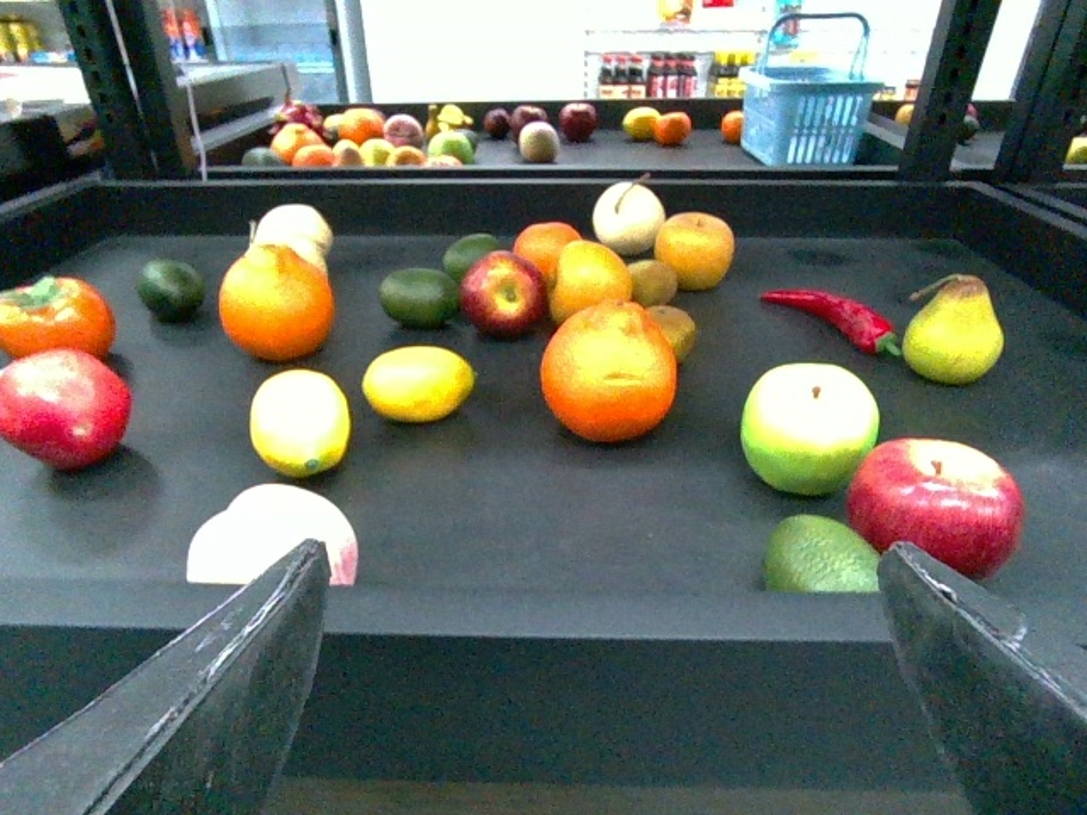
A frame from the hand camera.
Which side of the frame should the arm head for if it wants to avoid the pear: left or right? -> left
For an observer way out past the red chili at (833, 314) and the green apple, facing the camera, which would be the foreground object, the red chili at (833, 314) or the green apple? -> the red chili
